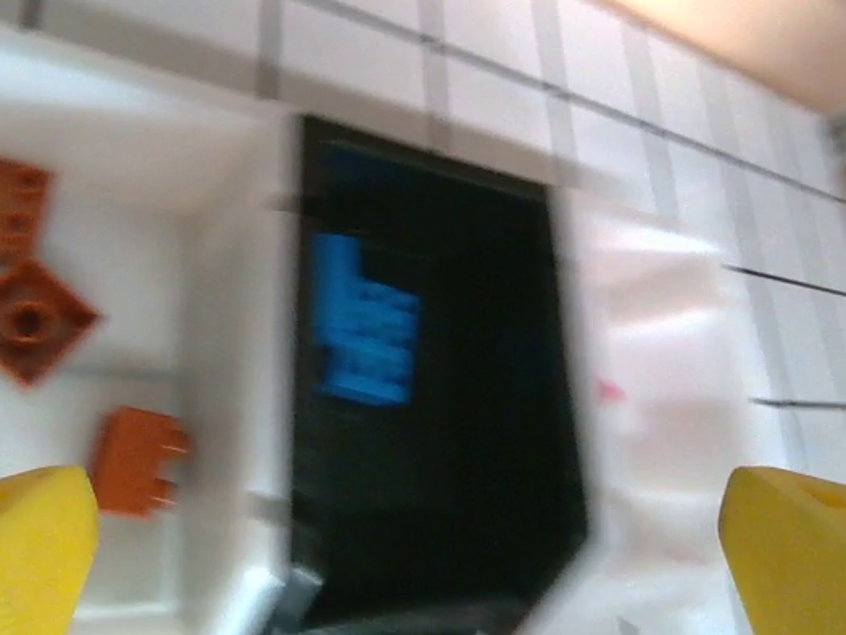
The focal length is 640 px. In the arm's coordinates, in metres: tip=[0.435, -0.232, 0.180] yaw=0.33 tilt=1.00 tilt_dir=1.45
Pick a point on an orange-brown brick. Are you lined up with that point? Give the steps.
Orange-brown brick: at (139, 440)
Going straight down, the gripper lands at: (163, 514)
Gap right in the image ≈ -0.011 m
Gap up in the image ≈ 0.022 m
Image right, in the arm's axes = (cos(yaw), sin(yaw)) = (cos(0.33), sin(0.33)) = (0.946, 0.324)
Image up, in the arm's axes = (-sin(yaw), cos(yaw)) = (-0.324, 0.946)
Move = gap right · image right + gap up · image up = -0.011 · (0.946, 0.324) + 0.022 · (-0.324, 0.946) = (-0.018, 0.017) m
Target = tip + move = (0.435, -0.232) + (-0.018, 0.017) = (0.417, -0.215) m
Length of the move = √((-0.018)² + 0.017²) = 0.025 m
Lined up (within 0.02 m)? 0.025 ≥ 0.02, so no
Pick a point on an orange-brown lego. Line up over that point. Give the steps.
Orange-brown lego: at (24, 323)
Going straight down, the gripper lands at: (163, 514)
Gap right in the image ≈ -0.048 m
Gap up in the image ≈ 0.057 m
Image right, in the arm's axes = (cos(yaw), sin(yaw)) = (cos(0.33), sin(0.33)) = (0.946, 0.324)
Image up, in the arm's axes = (-sin(yaw), cos(yaw)) = (-0.324, 0.946)
Move = gap right · image right + gap up · image up = -0.048 · (0.946, 0.324) + 0.057 · (-0.324, 0.946) = (-0.064, 0.038) m
Target = tip + move = (0.435, -0.232) + (-0.064, 0.038) = (0.371, -0.194) m
Length of the move = √((-0.064)² + 0.038²) = 0.074 m
Lined up before the move (within 0.02 m)? 0.074 ≥ 0.02, so no
